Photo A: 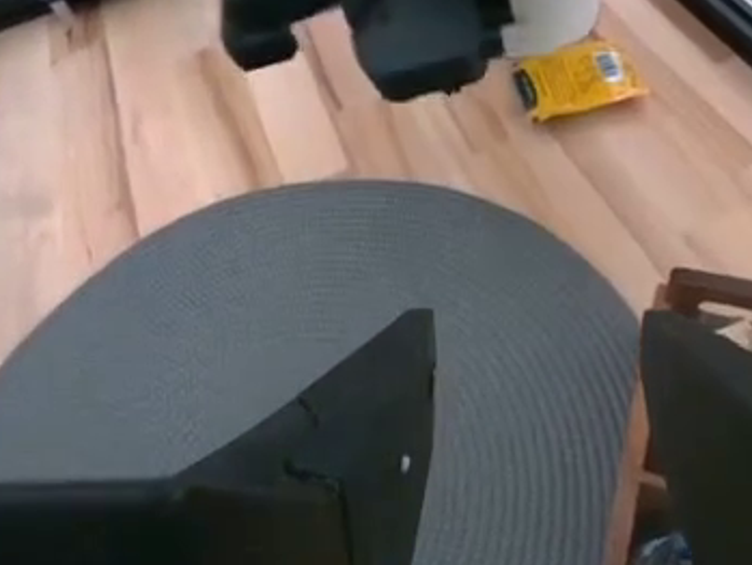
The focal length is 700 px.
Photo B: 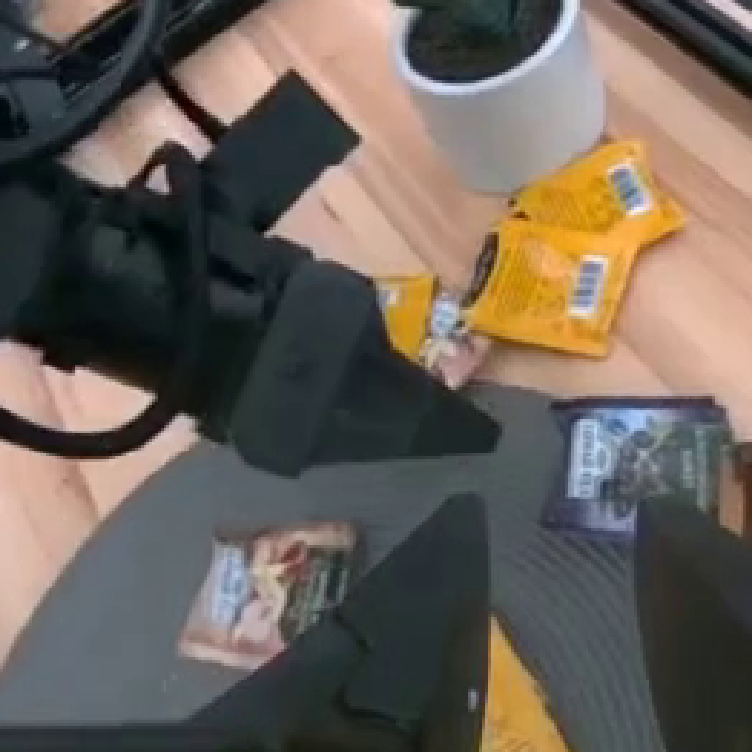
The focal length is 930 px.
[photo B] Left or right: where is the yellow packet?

right

